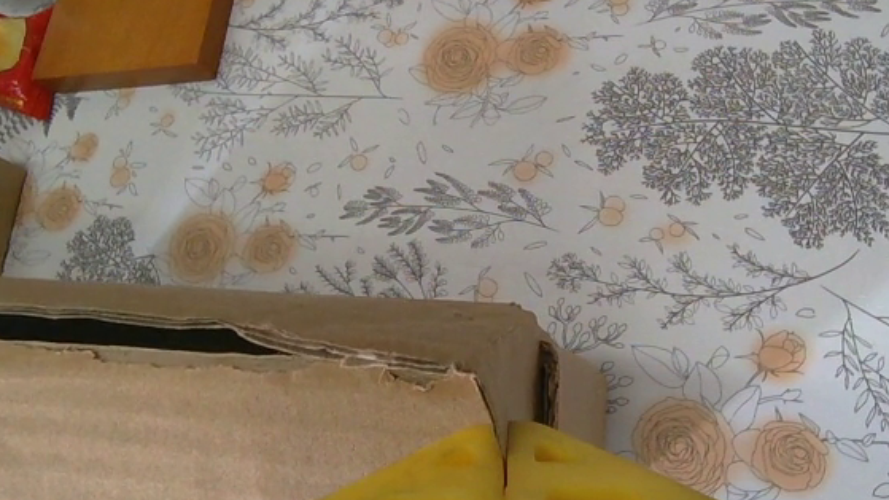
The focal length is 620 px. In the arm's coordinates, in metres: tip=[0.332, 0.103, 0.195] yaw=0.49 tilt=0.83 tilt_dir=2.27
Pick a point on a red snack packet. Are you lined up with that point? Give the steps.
Red snack packet: pixel (8, 86)
Going straight down, the gripper lands at: (595, 458)
Gap right in the picture: about -0.341 m
Gap up in the picture: about 0.218 m
Picture right, in the arm's axes = (cos(yaw), sin(yaw)) = (cos(0.49), sin(0.49)) = (0.882, 0.471)
Picture up, in the arm's axes = (-sin(yaw), cos(yaw)) = (-0.471, 0.882)
Move = gap right * picture right + gap up * picture up = -0.341 * (0.882, 0.471) + 0.218 * (-0.471, 0.882) = (-0.403, 0.032) m
Target = tip + move = (0.332, 0.103) + (-0.403, 0.032) = (-0.071, 0.135) m
Distance to move = sqrt((-0.403)^2 + 0.032^2) = 0.404 m
Lined up (within 0.02 m)? 0.404 >= 0.02, so no
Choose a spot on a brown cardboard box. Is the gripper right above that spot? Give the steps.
Brown cardboard box: pixel (2, 177)
Going straight down, the gripper lands at: (595, 458)
Gap right in the picture: about -0.334 m
Gap up in the picture: about 0.159 m
Picture right, in the arm's axes = (cos(yaw), sin(yaw)) = (cos(0.49), sin(0.49)) = (0.882, 0.471)
Picture up, in the arm's axes = (-sin(yaw), cos(yaw)) = (-0.471, 0.882)
Move = gap right * picture right + gap up * picture up = -0.334 * (0.882, 0.471) + 0.159 * (-0.471, 0.882) = (-0.369, -0.017) m
Target = tip + move = (0.332, 0.103) + (-0.369, -0.017) = (-0.037, 0.086) m
Distance to move = sqrt((-0.369)^2 + (-0.017)^2) = 0.369 m
Lined up (within 0.02 m)? 0.369 >= 0.02, so no
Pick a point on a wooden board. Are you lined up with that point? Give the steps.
Wooden board: pixel (143, 10)
Going straight down, the gripper lands at: (595, 458)
Gap right in the picture: about -0.252 m
Gap up in the picture: about 0.258 m
Picture right, in the arm's axes = (cos(yaw), sin(yaw)) = (cos(0.49), sin(0.49)) = (0.882, 0.471)
Picture up, in the arm's axes = (-sin(yaw), cos(yaw)) = (-0.471, 0.882)
Move = gap right * picture right + gap up * picture up = -0.252 * (0.882, 0.471) + 0.258 * (-0.471, 0.882) = (-0.344, 0.109) m
Target = tip + move = (0.332, 0.103) + (-0.344, 0.109) = (-0.012, 0.212) m
Distance to move = sqrt((-0.344)^2 + 0.109^2) = 0.361 m
Lined up (within 0.02 m)? 0.361 >= 0.02, so no
